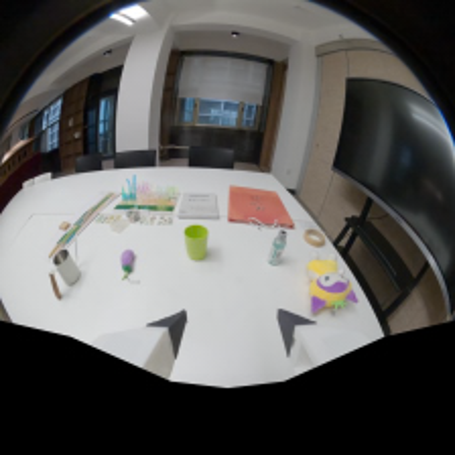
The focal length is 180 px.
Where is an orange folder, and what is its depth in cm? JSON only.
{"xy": [258, 206], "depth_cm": 85.9}
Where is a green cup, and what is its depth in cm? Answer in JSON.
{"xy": [196, 242], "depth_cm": 48.6}
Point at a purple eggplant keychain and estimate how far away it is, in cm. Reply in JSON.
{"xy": [128, 263], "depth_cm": 45.3}
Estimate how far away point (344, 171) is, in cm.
132.2
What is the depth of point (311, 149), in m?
2.427
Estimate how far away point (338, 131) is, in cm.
171.3
